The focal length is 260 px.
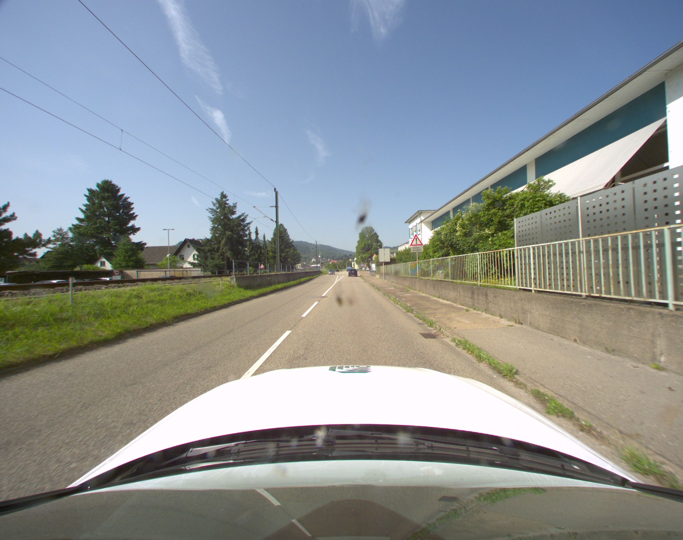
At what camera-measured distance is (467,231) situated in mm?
9828

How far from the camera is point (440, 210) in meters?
25.8

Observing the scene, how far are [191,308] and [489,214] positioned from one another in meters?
11.9

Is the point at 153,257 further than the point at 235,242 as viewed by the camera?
Yes

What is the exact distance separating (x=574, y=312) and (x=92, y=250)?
81.9 meters

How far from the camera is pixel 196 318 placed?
8.56 m

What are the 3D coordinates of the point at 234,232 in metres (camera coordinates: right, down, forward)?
(-23.31, -7.36, 53.45)

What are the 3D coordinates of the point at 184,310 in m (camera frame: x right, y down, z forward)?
(-5.38, 1.38, 8.48)

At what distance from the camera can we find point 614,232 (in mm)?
4033

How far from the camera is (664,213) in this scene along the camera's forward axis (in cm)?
354

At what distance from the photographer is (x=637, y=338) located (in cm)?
364

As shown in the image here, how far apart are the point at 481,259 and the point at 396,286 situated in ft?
35.9

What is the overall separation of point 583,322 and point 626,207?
1953mm

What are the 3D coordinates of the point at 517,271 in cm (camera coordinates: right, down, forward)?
(455, 9, 677)

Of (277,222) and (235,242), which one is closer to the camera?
(277,222)

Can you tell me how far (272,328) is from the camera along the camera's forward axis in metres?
6.69

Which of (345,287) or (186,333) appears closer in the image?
(186,333)

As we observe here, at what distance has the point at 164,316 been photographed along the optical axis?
7.56 meters

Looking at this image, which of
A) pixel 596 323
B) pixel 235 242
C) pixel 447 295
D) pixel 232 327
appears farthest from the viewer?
pixel 235 242

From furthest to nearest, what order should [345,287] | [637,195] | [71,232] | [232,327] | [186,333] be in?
[71,232], [345,287], [232,327], [186,333], [637,195]

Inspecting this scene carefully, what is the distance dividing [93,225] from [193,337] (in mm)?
78840

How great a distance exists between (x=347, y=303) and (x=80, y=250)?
7620 centimetres

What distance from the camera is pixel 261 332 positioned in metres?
6.44
